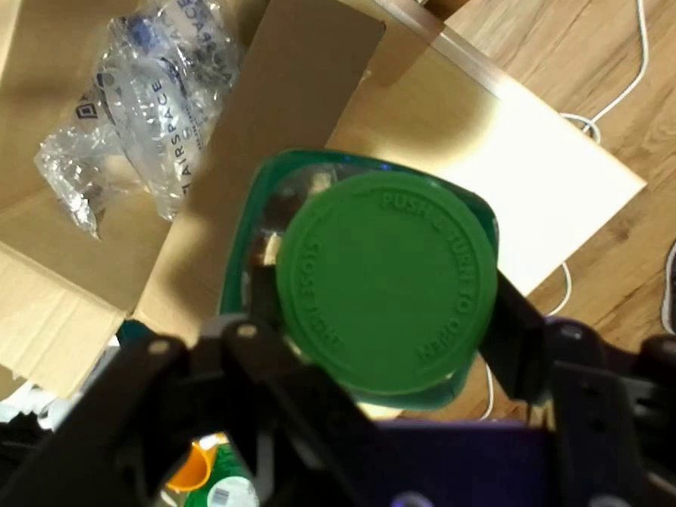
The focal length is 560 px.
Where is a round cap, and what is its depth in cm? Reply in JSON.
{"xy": [387, 280], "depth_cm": 13.9}
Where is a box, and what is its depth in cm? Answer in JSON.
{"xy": [9, 305], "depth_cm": 45.9}
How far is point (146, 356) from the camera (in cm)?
11.2
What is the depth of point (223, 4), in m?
0.589
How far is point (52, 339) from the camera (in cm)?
45.8
